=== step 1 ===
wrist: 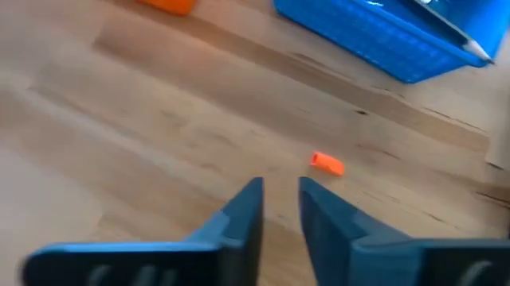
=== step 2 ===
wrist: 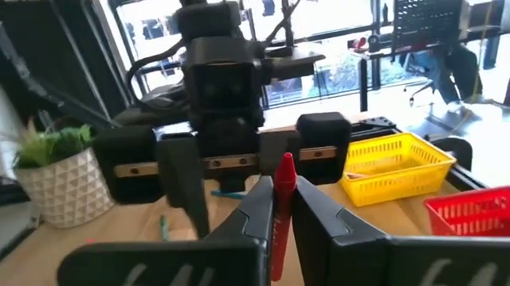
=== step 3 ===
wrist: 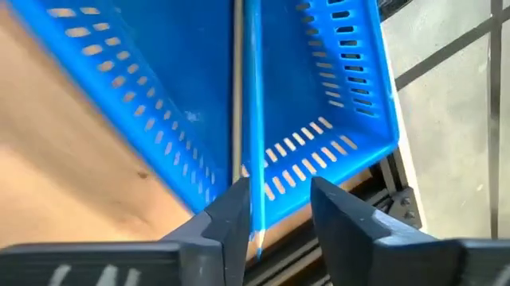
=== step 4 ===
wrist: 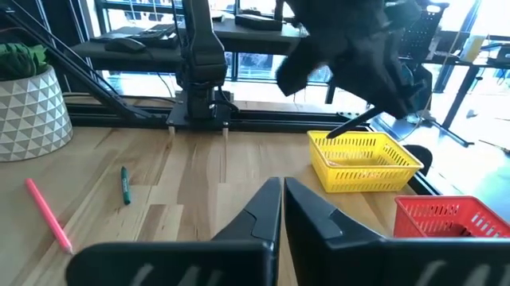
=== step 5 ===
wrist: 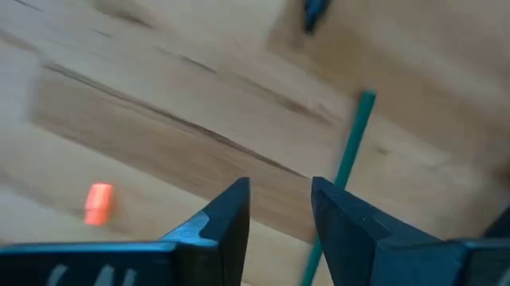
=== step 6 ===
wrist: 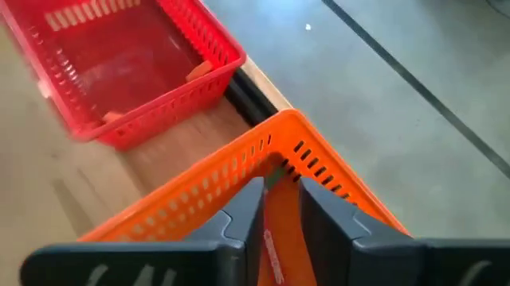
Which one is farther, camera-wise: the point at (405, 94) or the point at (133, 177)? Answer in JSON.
{"answer": "point at (405, 94)"}
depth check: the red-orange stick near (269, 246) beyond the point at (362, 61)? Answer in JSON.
{"answer": false}
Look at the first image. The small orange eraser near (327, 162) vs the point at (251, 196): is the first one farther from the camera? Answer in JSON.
{"answer": true}
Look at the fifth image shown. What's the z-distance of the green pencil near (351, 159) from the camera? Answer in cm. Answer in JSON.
{"answer_cm": 16.2}
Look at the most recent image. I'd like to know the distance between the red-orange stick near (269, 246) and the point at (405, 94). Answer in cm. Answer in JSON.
{"answer_cm": 103.4}
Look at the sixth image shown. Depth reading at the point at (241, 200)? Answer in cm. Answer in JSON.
{"answer_cm": 8.1}
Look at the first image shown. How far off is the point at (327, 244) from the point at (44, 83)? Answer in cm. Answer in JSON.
{"answer_cm": 22.9}
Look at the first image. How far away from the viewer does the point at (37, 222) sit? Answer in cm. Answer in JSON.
{"answer_cm": 16.9}
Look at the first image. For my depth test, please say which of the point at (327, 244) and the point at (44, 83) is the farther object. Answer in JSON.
{"answer": "point at (44, 83)"}
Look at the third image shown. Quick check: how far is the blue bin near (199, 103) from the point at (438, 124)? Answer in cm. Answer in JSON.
{"answer_cm": 159.8}
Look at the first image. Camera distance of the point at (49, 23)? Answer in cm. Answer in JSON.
{"answer_cm": 20.4}
